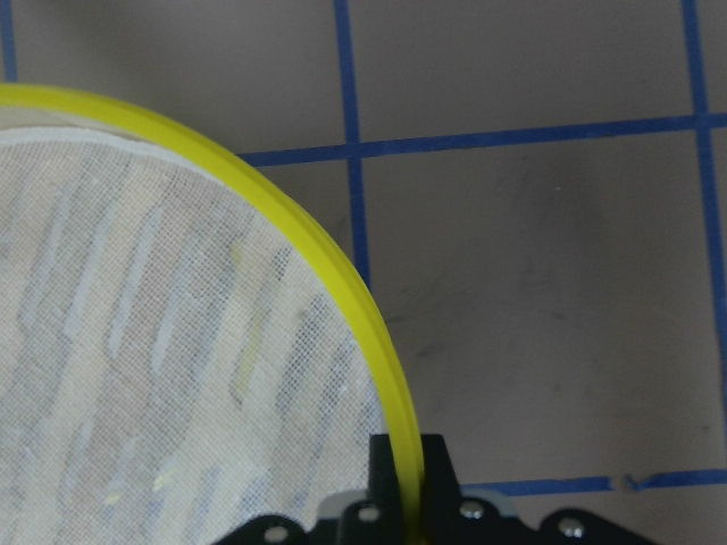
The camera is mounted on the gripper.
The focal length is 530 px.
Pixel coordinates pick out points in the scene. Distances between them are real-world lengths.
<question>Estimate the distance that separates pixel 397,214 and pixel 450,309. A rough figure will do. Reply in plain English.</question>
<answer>Between pixel 397,214 and pixel 450,309, the distance is 3 in.</answer>
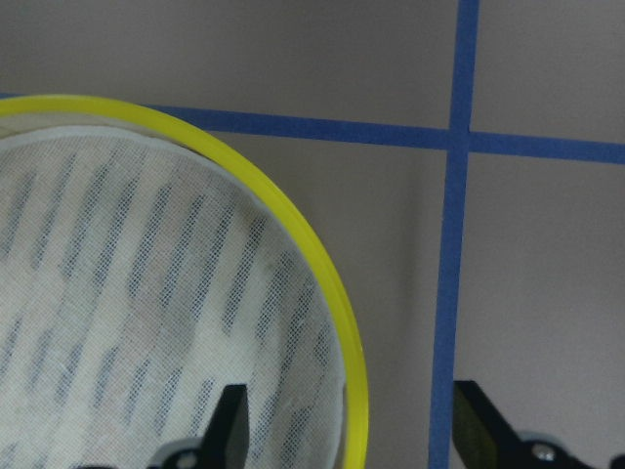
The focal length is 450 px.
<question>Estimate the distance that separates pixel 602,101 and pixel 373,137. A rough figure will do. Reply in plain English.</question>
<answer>Between pixel 602,101 and pixel 373,137, the distance is 4 in.</answer>
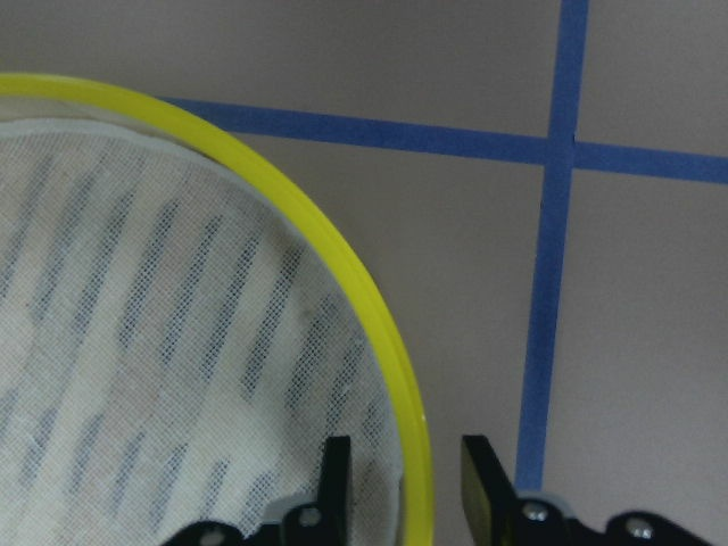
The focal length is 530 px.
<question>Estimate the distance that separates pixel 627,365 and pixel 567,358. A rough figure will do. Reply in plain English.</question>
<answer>Between pixel 627,365 and pixel 567,358, the distance is 1 in.</answer>
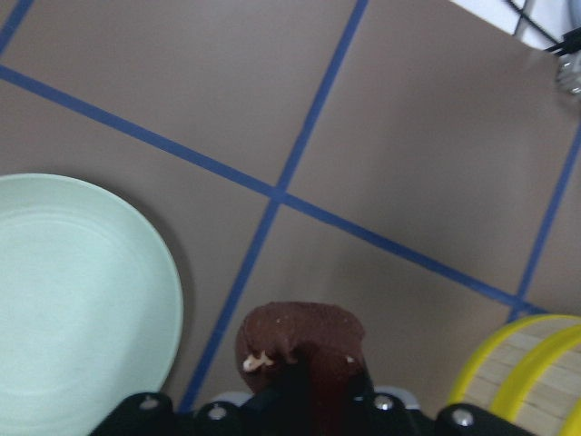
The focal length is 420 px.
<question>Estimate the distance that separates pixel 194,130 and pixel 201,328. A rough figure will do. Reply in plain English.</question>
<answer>Between pixel 194,130 and pixel 201,328, the distance is 6 in.</answer>
